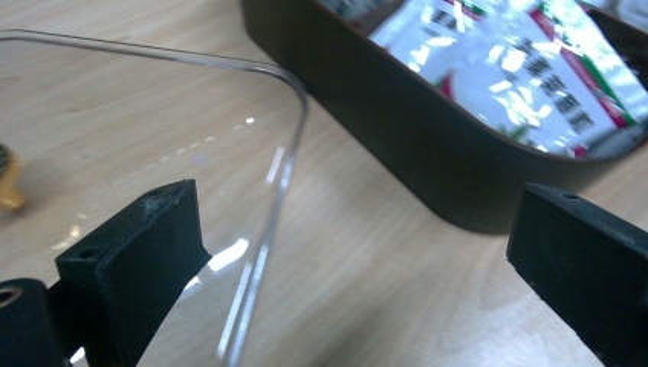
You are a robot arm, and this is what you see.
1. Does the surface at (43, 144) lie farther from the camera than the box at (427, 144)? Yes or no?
Yes
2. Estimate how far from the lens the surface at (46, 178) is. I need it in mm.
175 mm
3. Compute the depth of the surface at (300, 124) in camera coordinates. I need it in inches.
7.7 in
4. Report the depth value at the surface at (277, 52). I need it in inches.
8.4 in
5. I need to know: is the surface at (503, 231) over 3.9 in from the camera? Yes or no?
Yes
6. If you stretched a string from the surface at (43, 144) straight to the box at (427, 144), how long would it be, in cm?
20.8 cm
